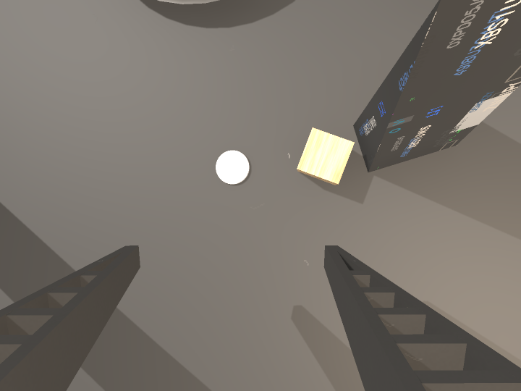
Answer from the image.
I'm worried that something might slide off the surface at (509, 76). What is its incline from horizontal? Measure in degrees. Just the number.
79
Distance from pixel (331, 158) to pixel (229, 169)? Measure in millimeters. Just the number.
62
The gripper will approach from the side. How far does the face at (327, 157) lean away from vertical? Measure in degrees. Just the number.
90
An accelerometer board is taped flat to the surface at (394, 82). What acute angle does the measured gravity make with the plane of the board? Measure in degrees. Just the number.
0
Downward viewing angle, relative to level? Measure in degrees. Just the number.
83
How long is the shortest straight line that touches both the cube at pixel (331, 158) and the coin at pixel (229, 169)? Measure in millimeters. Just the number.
29
